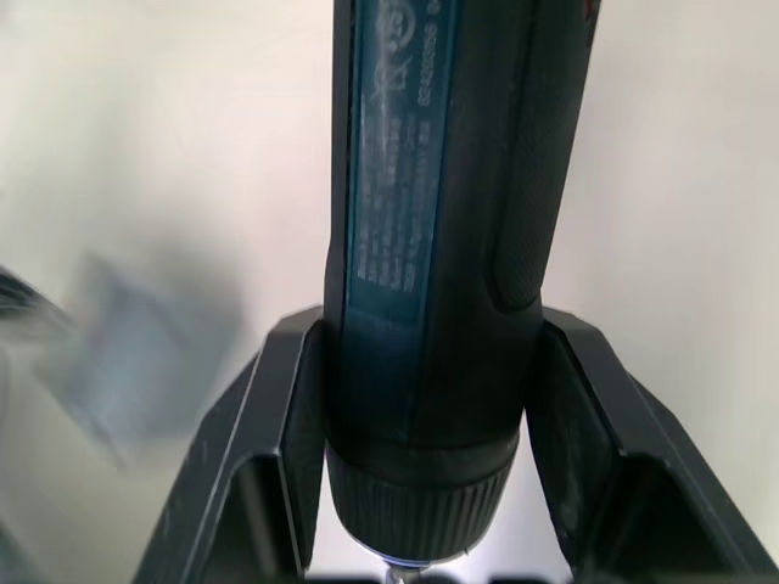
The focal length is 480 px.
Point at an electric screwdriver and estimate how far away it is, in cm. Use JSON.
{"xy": [458, 91], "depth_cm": 5.8}
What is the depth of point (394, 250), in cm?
6.6
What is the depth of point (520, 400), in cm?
8.1
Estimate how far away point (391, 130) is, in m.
0.061
